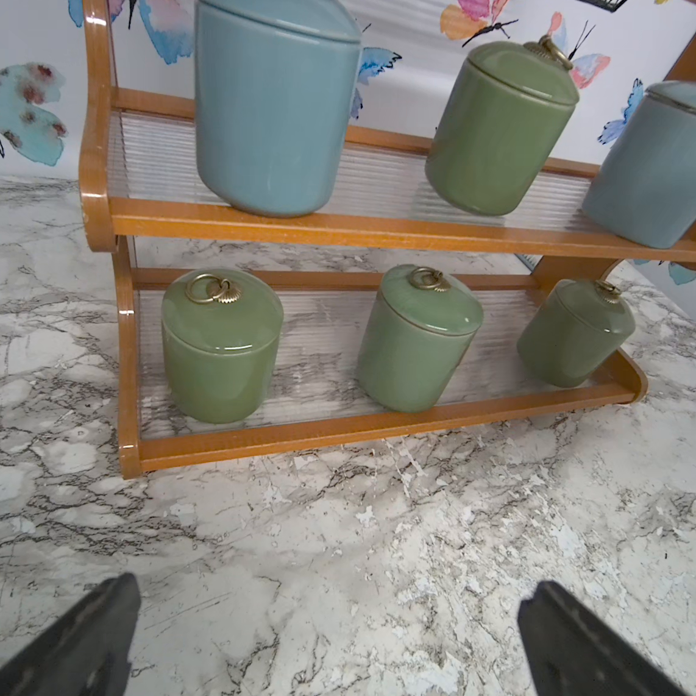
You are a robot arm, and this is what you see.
**Which object is more distant from the gripper's fingertips, the yellow-green canister at (513, 100) or the blue canister at (278, 42)?**
the yellow-green canister

**Which horizontal direction in the frame leads the blue canister at (278, 42) to the green canister at (424, 323)?**
right

**How does the blue canister at (278, 42) compare with the green canister at (424, 323) in distance from the camera? Answer closer or farther.**
closer

